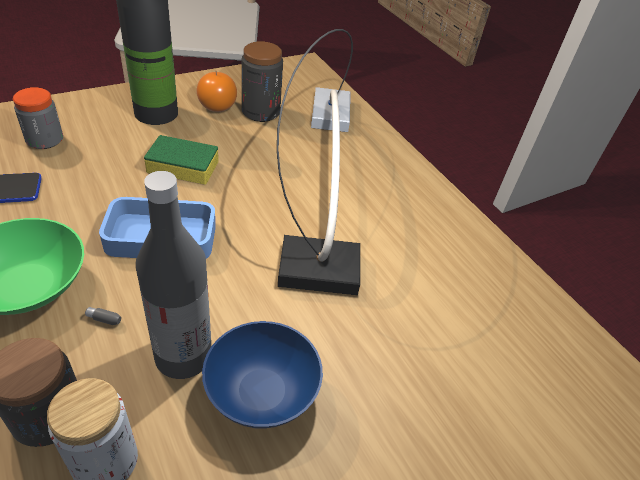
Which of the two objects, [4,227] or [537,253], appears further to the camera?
[537,253]

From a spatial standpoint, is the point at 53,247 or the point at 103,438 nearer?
the point at 103,438

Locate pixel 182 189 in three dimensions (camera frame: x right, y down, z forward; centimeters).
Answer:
(-24.5, -9.0, 97.5)

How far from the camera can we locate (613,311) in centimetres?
173.2

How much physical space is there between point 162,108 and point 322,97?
339mm

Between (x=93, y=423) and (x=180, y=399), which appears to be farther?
(x=180, y=399)

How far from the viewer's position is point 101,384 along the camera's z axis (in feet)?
1.83

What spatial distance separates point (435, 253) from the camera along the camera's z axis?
3.038ft

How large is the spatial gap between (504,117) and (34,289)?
2.22 meters

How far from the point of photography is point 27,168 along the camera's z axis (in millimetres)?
972

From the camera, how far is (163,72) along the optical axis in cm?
103.6

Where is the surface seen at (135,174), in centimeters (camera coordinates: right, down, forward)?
(-33.4, -11.9, 99.0)

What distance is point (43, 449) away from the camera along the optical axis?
0.63 m

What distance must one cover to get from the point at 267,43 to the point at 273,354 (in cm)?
65.6

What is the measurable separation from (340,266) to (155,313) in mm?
315

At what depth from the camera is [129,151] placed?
103.5 cm

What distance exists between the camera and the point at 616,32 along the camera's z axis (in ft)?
5.27
